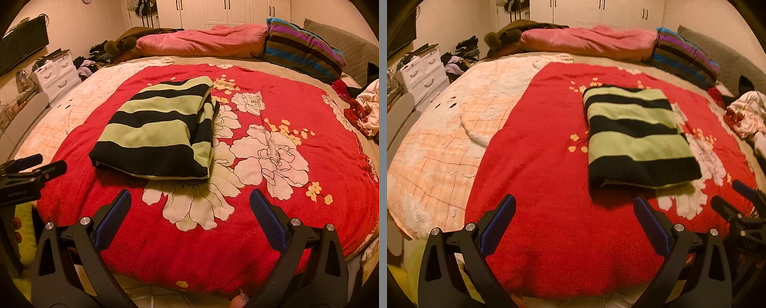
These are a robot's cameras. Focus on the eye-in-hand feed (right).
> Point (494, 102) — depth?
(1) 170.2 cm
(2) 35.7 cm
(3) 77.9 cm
(2) 35.7 cm
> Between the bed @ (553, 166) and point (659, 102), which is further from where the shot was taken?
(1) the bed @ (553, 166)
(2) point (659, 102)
(2) point (659, 102)
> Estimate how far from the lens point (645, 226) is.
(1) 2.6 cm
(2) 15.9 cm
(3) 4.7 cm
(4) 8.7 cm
(4) 8.7 cm
